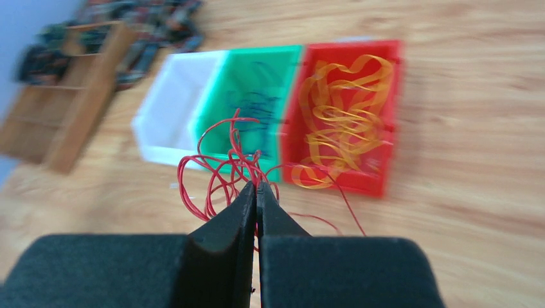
(1) How far away from the viewer does the spot at pixel (x=182, y=86) sit in centimetres? Number only.
Solution: 45.9
(2) In three-dimensional space, how far apart are the spot at pixel (x=146, y=129) and the spot at pixel (x=301, y=59) in centimetres? Number only.
Solution: 24.8
(3) Kindly provide the distance between the spot at pixel (x=449, y=268) and the spot at pixel (x=322, y=37). Use centimetres. Number only.
Solution: 38.5
(4) So how far is the spot at pixel (x=505, y=104) from the spot at pixel (x=182, y=86) in centimetres? Number only.
Solution: 44.6
(5) distance from camera to the spot at pixel (x=146, y=129) in centimetres? Number only.
Solution: 41.4
(6) how far away is the spot at pixel (x=449, y=268) from the camera in this shot
Use centimetres. Number only.
Solution: 26.8
(7) the depth at the spot at pixel (x=301, y=59) in centimetres? Number only.
Solution: 36.3
